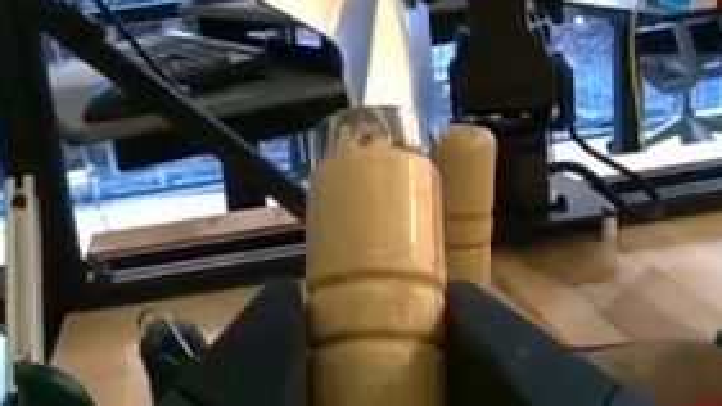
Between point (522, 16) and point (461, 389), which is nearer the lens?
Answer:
point (461, 389)
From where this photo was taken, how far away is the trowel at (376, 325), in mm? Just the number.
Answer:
95
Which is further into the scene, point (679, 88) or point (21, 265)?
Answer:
point (679, 88)
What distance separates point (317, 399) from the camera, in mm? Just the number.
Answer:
93
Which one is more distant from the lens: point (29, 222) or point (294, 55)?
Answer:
point (294, 55)
